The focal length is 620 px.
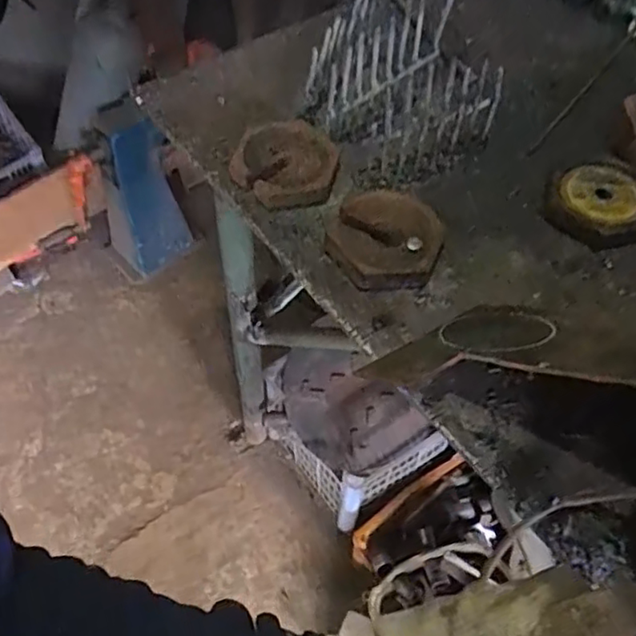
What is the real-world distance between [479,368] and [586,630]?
28.8 cm

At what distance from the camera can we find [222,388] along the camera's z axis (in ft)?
4.96

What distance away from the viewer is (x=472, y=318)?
0.52 meters

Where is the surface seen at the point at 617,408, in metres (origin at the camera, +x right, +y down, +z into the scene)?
(0.236, 0.071, 0.498)

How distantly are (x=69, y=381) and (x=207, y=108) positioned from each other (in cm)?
102.1

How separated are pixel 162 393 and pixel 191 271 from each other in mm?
381

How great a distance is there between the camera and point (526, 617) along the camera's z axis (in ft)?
0.85

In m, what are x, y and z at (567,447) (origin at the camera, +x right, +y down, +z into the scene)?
(0.191, 0.100, 0.482)

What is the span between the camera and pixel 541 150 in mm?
685

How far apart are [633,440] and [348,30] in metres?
0.50

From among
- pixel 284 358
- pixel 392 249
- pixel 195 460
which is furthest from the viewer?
pixel 195 460

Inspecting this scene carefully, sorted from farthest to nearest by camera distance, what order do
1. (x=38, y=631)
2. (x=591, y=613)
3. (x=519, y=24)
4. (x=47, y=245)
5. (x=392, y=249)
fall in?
(x=47, y=245), (x=519, y=24), (x=392, y=249), (x=38, y=631), (x=591, y=613)

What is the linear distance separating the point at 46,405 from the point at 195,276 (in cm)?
50.5

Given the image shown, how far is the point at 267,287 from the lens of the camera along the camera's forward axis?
40.81 inches

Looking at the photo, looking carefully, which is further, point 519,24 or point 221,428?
point 221,428

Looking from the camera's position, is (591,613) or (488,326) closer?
(591,613)

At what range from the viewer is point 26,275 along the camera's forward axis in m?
1.70

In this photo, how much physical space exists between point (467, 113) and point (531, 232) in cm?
13.5

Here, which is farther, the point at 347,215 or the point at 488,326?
the point at 347,215

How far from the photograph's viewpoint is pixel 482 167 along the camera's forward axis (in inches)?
26.73

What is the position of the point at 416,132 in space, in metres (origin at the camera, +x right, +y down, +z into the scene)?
(0.098, -0.184, 0.632)

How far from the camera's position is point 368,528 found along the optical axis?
1.21 metres

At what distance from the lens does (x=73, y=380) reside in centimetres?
150.4
